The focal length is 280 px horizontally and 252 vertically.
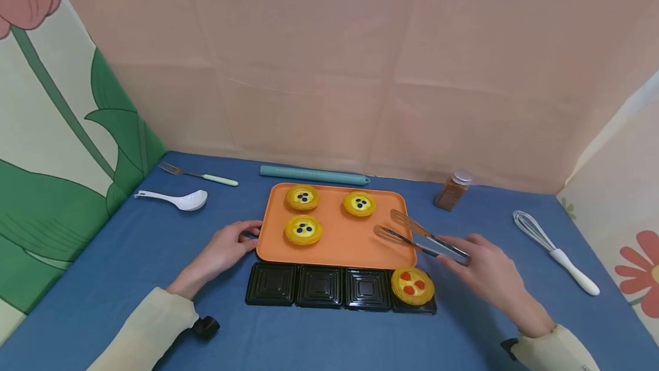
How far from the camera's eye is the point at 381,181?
0.709m

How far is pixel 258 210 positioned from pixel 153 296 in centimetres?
28.6

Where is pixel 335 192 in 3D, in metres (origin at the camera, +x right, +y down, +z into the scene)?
(0.013, 0.019, 0.619)

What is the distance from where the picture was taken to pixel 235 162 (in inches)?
27.87

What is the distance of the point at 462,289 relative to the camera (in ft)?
1.682

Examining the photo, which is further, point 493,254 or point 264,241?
point 264,241

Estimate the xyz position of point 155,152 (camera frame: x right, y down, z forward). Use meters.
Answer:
(-0.416, -0.088, 0.673)

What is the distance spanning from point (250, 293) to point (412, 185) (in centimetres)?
46.8

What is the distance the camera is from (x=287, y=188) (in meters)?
0.623

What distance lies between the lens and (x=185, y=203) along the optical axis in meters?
0.572

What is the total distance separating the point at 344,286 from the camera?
491mm

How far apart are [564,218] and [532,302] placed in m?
0.424

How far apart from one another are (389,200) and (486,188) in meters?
0.280

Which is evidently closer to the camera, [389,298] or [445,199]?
[389,298]

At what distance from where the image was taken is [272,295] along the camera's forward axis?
46.8cm

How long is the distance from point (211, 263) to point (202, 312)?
0.113 meters

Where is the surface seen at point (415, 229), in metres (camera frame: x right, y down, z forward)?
(0.173, 0.097, 0.560)

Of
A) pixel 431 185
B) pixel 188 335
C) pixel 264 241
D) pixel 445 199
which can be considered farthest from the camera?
pixel 431 185

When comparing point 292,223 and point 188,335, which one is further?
point 292,223

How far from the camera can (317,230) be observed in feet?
1.771

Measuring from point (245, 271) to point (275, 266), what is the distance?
0.177 ft

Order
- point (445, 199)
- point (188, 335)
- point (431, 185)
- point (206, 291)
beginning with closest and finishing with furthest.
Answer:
1. point (188, 335)
2. point (206, 291)
3. point (445, 199)
4. point (431, 185)

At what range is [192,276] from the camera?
1.282 ft
